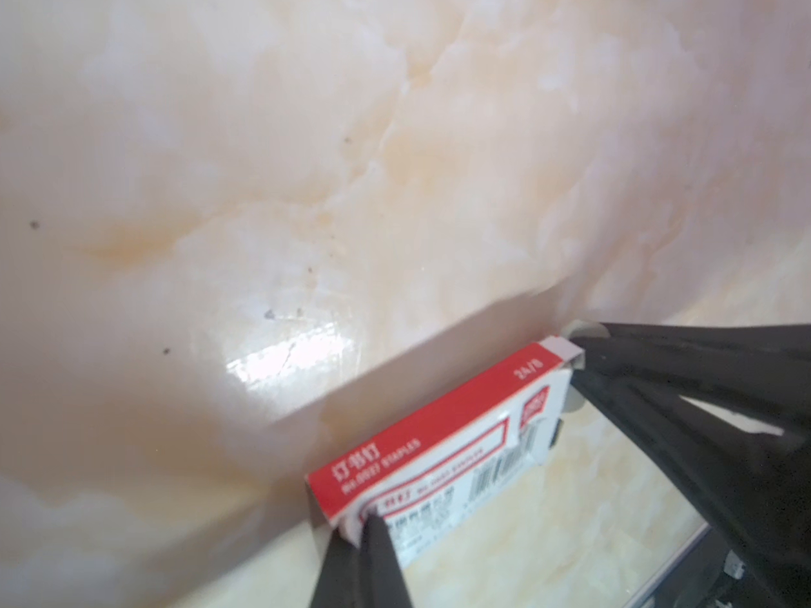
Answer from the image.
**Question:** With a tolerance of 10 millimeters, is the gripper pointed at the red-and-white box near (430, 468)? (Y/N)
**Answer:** N

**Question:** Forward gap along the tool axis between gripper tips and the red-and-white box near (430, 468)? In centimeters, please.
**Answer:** 0.8 centimeters

